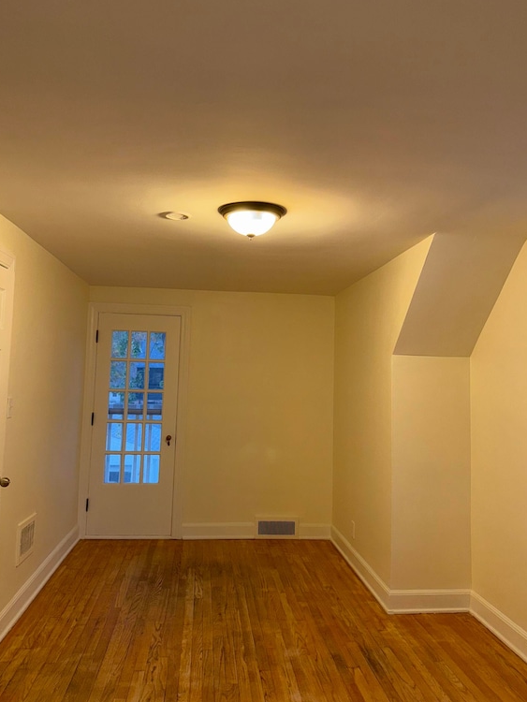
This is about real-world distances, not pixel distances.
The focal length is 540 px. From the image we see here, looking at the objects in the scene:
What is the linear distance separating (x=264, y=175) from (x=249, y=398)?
10.8ft

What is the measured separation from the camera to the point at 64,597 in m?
3.68

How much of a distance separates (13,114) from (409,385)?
2905 millimetres

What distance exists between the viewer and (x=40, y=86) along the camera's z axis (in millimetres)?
1572

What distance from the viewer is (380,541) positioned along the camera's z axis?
12.8 ft

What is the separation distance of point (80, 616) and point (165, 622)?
0.55 metres

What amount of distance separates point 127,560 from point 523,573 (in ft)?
9.80

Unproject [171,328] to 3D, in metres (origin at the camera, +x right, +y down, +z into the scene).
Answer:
(-0.90, -0.23, 5.26)

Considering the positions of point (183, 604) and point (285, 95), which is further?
point (183, 604)

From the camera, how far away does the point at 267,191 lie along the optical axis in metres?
2.43

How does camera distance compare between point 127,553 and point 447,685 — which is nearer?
point 447,685

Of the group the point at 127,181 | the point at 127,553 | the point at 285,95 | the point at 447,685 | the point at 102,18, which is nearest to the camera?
the point at 102,18

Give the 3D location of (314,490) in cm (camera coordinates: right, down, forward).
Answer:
(51, 139, 533)

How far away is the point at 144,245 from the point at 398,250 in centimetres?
168

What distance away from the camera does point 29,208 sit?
2786mm

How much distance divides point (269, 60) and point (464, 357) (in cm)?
290

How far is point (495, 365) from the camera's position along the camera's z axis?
351 centimetres

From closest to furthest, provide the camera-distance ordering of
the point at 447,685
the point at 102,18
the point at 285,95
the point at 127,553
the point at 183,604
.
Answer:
the point at 102,18 → the point at 285,95 → the point at 447,685 → the point at 183,604 → the point at 127,553

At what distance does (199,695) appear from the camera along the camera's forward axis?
2595 millimetres

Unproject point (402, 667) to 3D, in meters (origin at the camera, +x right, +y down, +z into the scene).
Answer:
(0.75, 1.72, 2.93)

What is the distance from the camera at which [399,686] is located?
2747 mm

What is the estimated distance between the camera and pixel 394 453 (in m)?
3.72
